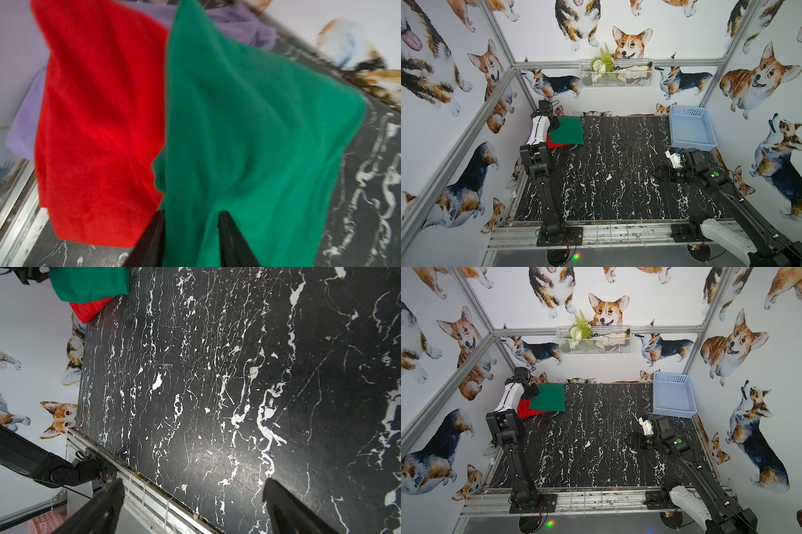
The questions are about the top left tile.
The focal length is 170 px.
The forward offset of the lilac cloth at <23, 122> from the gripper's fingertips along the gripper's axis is 0.09 metres.
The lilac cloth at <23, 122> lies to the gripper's left.
